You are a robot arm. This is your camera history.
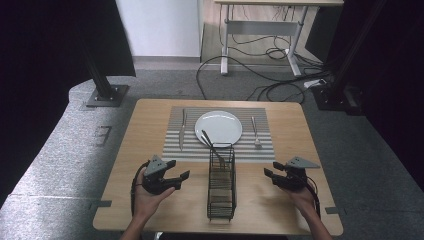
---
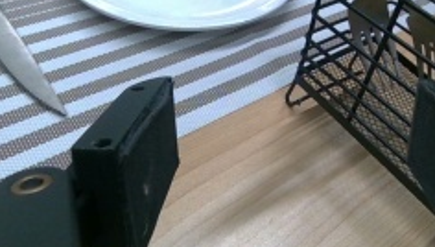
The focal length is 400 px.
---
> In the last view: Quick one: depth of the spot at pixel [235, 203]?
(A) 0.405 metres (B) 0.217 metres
B
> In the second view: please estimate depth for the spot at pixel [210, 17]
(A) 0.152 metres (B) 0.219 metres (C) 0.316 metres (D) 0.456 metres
C
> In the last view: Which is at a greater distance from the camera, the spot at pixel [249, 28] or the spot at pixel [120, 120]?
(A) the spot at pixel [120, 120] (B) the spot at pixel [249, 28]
B
